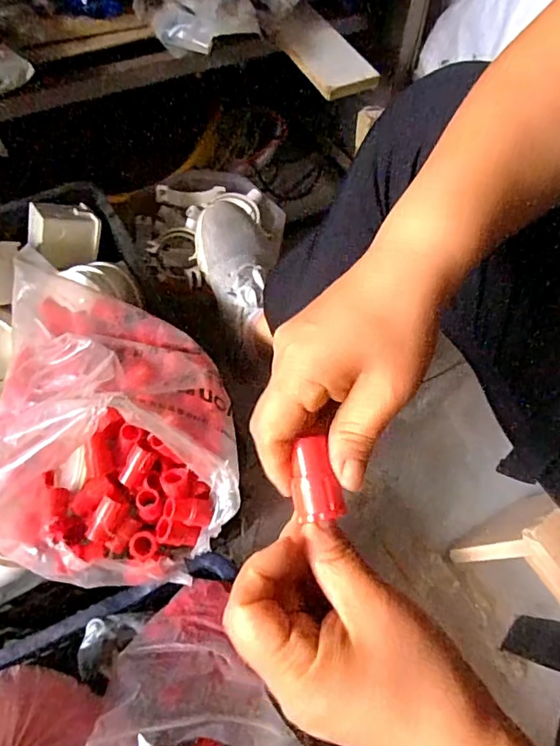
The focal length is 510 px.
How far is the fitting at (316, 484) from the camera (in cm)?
24.0
